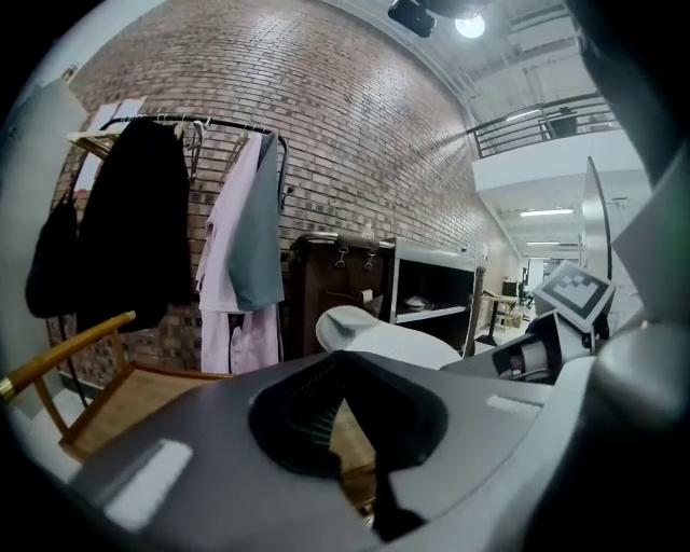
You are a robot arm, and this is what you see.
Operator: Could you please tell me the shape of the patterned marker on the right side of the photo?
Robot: The patterned marker is square.
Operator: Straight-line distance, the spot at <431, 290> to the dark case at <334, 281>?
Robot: 97.3 cm
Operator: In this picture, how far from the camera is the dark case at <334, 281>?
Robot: 51.0 cm
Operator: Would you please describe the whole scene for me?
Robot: This is a wide-angle view of a tall indoor space with a brick wall and an upper level with a railing. Clothes hang from a rack on the left, with shelving and a dark brown case further along the wall. Part of a grey device and a black gripper fill the foreground, next to a wooden-framed piece of furniture.
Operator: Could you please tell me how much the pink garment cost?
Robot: Sorry, the photo can't tell me its price.
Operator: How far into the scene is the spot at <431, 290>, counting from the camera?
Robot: 117.3 cm
